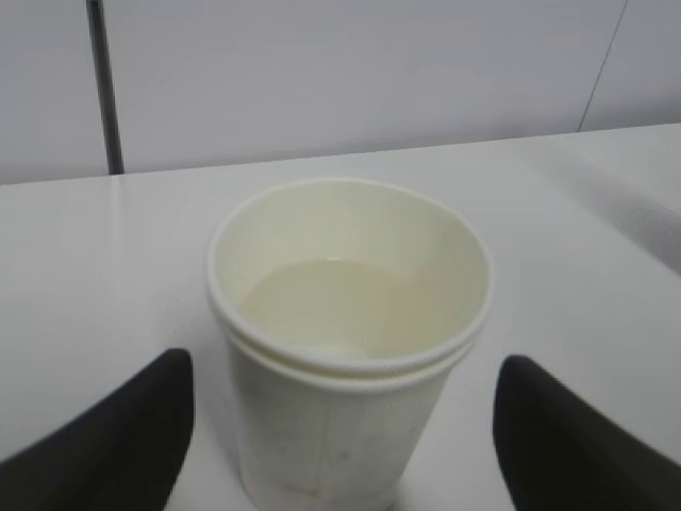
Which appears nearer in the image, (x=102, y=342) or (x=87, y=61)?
(x=102, y=342)

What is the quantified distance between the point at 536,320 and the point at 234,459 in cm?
15.1

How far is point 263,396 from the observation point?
0.112 metres

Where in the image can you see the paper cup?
(349,341)

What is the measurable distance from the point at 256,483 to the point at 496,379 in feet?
0.359

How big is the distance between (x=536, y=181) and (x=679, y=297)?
0.126m

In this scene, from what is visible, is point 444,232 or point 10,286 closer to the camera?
point 444,232

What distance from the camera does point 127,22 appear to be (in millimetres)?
274

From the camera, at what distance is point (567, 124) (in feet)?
1.550

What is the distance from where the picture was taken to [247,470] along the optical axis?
15.1 centimetres

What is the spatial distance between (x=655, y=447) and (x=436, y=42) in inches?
10.84

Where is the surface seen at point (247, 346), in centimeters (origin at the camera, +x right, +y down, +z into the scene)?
(-1.9, 2.2, 10.5)

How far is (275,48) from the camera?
12.40 inches

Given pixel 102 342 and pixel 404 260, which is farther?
pixel 102 342

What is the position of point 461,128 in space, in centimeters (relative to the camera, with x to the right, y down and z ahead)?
(9.7, -8.8, 42.1)

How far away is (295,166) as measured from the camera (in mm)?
349

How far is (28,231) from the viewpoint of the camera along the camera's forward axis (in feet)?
0.846

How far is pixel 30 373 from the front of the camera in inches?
7.48
